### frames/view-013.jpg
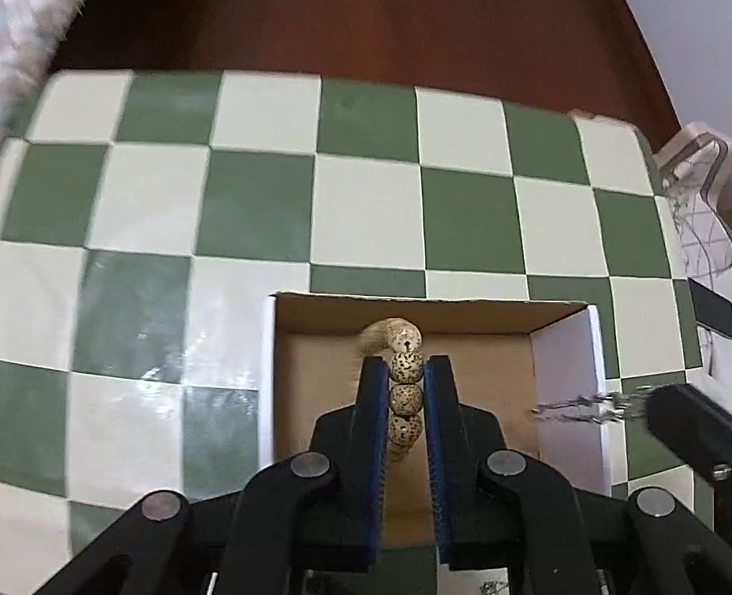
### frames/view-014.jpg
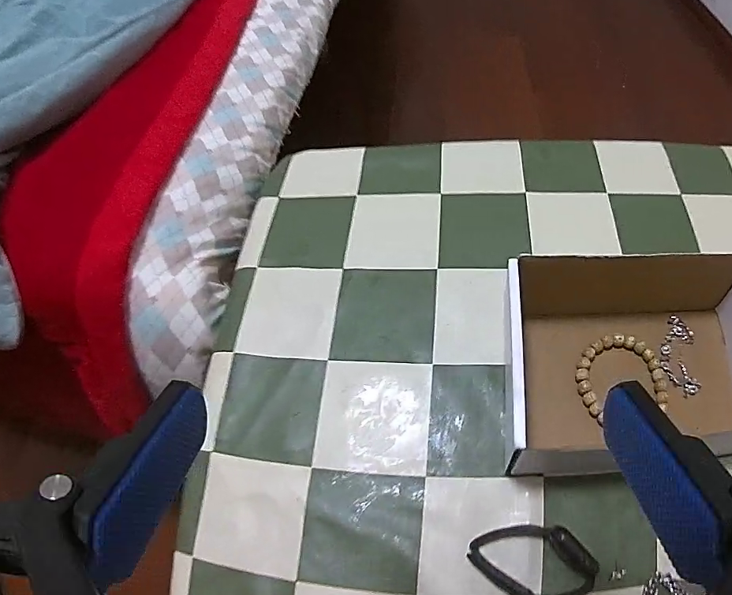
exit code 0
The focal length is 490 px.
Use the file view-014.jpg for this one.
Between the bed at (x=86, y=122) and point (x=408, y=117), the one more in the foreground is the bed at (x=86, y=122).
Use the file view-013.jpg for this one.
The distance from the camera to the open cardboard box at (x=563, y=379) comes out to 27.7 centimetres.
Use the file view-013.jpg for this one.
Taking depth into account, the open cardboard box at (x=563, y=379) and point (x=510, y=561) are 22.9 centimetres apart.
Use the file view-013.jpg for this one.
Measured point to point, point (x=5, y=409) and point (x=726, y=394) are 84.6 centimetres apart.
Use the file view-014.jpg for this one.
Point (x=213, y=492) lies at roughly 31.2 centimetres from the camera.
